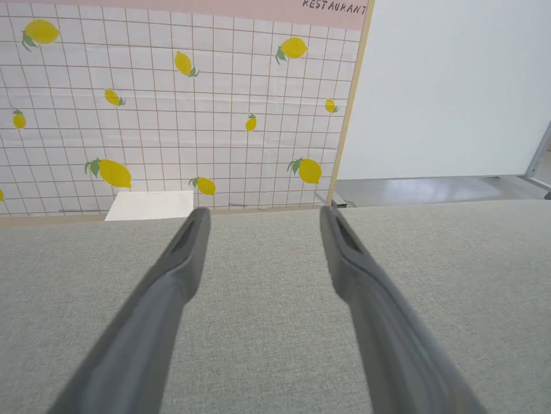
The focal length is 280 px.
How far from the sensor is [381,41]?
3.005ft

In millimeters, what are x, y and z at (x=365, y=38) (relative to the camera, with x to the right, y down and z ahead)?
(240, -447, 740)

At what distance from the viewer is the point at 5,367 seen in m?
0.171

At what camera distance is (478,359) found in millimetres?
216

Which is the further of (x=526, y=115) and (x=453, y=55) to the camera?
(x=526, y=115)

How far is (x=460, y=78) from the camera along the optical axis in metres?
1.074

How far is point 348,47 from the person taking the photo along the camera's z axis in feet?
2.436

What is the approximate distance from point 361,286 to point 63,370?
8.36 inches

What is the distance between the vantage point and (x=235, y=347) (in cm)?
20.4

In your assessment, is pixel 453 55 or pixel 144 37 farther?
pixel 453 55

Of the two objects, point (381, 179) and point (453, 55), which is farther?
point (381, 179)

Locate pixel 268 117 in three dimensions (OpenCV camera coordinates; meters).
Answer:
(-0.019, -0.254, 0.787)

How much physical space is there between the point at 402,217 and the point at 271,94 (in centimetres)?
50.7

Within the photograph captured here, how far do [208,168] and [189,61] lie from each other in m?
0.290

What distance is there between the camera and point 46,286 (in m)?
0.232

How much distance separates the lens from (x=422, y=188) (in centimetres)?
135.7

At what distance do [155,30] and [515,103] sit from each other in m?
1.424

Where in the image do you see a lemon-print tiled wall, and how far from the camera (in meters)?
[116, 104], 0.663 meters

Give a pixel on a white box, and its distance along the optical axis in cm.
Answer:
(148, 206), 74.9 cm
